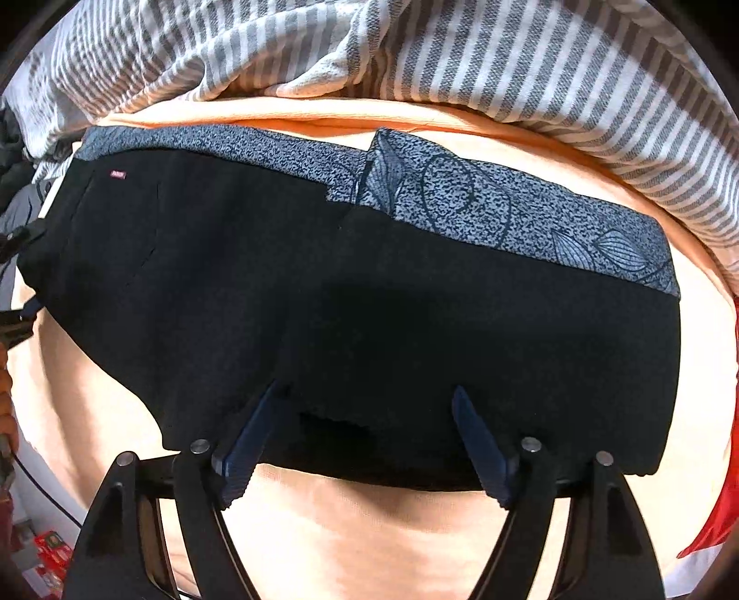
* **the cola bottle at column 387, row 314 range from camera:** Not visible.
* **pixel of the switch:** No switch visible.
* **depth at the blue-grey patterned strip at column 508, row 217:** 12.5 centimeters.
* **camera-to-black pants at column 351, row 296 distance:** 12.3 centimeters.
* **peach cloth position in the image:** column 370, row 545
